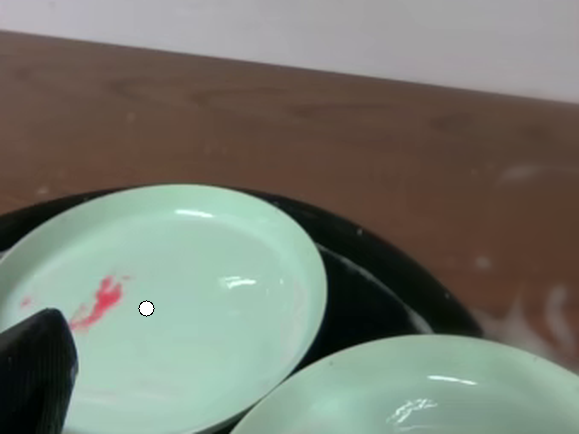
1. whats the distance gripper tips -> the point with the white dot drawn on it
9.6 inches.
